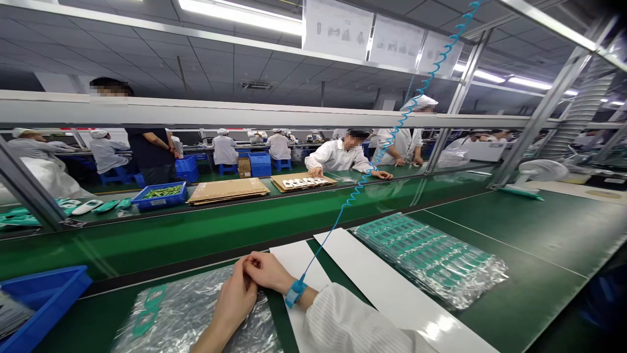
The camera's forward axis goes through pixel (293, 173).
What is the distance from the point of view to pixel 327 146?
1321 millimetres

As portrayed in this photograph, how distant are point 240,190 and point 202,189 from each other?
22.7 centimetres

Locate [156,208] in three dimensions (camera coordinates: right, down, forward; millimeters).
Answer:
(-631, 213, 705)

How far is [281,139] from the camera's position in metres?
3.437

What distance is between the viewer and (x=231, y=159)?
3.549 metres

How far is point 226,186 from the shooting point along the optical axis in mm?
916

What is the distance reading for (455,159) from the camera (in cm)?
162.4

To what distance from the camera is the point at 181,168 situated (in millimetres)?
2932

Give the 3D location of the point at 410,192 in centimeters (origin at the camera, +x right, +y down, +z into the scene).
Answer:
(153.2, 30.8, 197.5)

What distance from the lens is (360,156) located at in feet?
4.826

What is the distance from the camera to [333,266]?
15.17 inches

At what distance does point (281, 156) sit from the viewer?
371.6cm

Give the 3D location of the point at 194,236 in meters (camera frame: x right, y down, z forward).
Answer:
(-0.313, 0.266, 0.488)

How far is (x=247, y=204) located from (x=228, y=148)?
303.8cm
